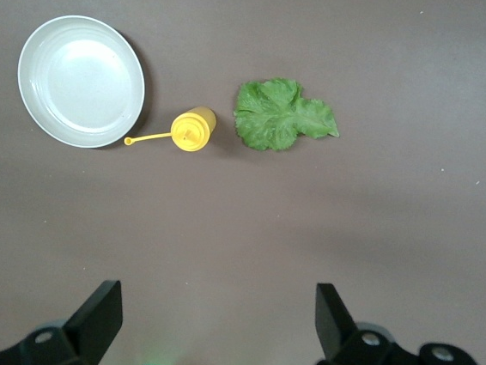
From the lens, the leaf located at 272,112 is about 526 mm away.
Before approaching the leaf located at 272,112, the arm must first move 60 mm to the right and 107 mm up.
